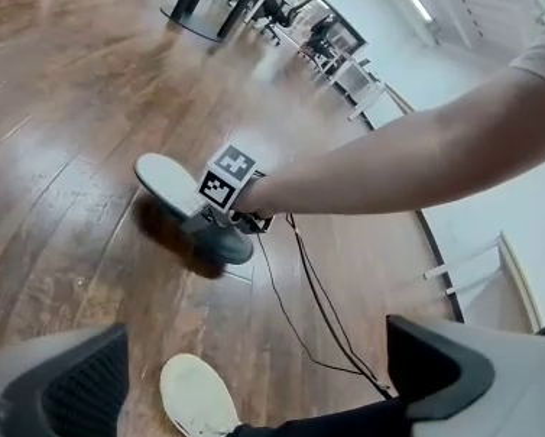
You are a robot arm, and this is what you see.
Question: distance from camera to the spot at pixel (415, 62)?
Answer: 4350 mm

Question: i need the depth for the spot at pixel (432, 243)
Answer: 2976 mm

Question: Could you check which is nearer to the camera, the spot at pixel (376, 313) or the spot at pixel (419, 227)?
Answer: the spot at pixel (376, 313)

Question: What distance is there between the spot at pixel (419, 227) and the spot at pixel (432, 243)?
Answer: 324 mm

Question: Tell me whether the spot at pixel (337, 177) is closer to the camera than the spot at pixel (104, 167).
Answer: yes

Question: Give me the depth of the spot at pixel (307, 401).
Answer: 466 mm

